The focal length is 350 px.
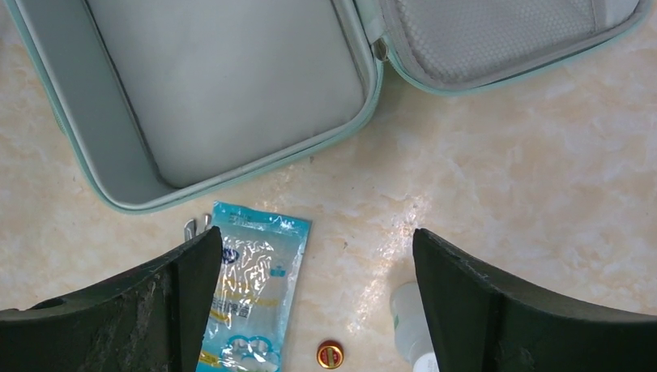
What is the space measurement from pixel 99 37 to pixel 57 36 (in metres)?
0.052

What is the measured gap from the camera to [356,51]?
29.7 cm

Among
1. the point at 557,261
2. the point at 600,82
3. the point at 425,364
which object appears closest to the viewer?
the point at 425,364

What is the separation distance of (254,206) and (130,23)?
19.9 cm

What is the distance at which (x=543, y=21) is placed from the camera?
0.236 meters

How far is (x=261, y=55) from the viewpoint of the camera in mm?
306

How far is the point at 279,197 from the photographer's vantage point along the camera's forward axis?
326 mm

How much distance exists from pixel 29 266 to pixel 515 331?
462mm

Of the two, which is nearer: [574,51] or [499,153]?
[574,51]

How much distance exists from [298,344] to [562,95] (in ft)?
1.070

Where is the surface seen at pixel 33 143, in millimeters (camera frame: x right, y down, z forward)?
(-296, -43, 345)

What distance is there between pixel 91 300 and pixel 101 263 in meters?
0.337

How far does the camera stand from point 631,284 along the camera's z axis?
0.303 m

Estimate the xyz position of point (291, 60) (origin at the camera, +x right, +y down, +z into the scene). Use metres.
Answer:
(-0.033, -0.109, 0.304)

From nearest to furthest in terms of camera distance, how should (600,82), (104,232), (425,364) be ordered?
1. (425,364)
2. (600,82)
3. (104,232)

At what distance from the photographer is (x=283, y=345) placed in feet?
1.109

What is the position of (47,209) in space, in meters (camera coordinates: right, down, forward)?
(-0.288, 0.024, 0.353)

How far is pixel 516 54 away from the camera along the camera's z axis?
23.0 cm

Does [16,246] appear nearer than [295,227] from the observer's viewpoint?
No

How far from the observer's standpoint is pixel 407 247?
319mm

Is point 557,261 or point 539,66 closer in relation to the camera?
point 539,66

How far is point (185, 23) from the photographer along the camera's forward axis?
30.8 centimetres

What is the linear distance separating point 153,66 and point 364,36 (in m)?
0.203
